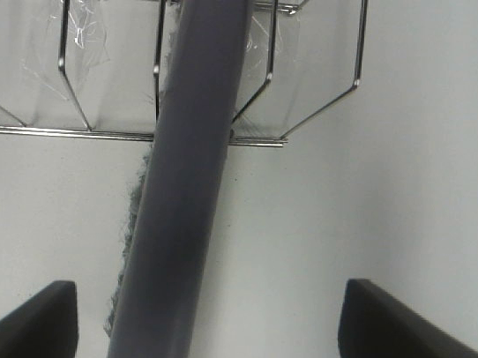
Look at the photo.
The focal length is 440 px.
> pointing line of jaws within 1 centimeter of the brush handle at (x=154, y=313)
(yes/no)
No
> What is the remaining forward travel for the fingers to reach the brush handle at (x=154, y=313)? Round it. Reply in plain English.
Roughly 3 centimeters.
